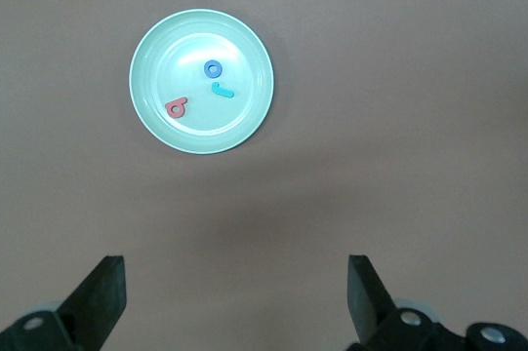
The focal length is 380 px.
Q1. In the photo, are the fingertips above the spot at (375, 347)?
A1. Yes

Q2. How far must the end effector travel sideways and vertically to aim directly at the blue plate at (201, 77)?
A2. Left 0.075 m / up 0.091 m

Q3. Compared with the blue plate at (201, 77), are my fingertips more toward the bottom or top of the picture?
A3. Bottom

